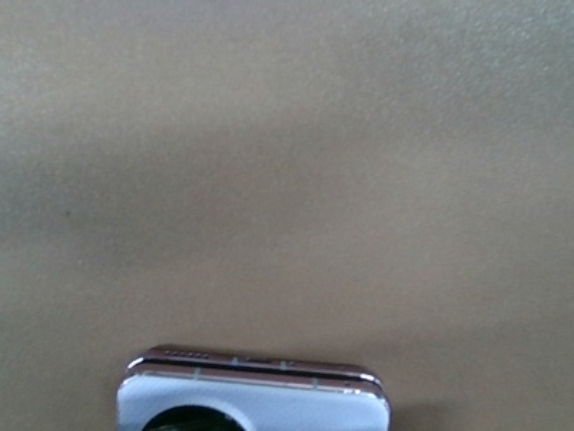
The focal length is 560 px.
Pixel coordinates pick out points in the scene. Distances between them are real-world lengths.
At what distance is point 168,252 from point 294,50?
0.196ft

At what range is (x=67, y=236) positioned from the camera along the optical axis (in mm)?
143

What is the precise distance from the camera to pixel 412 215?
14.4 cm

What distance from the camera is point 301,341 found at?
0.489 ft

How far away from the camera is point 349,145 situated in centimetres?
14.0

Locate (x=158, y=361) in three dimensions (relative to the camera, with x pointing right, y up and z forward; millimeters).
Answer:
(-33, -38, 141)

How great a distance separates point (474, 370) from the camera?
6.03 inches

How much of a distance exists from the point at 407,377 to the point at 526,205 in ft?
0.185

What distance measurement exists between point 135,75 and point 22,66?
27 mm

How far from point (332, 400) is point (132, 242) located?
65 mm

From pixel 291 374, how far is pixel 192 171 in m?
0.057

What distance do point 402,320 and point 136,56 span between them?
0.096 meters

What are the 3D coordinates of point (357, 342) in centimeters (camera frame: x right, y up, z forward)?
(1.9, -3.5, 15.0)

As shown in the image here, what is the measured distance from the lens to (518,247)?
146mm

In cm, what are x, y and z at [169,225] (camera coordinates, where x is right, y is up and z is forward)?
(-3.0, -0.3, 14.3)

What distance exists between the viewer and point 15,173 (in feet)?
0.457

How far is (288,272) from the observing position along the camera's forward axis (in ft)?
0.480

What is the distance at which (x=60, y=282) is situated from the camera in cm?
14.5
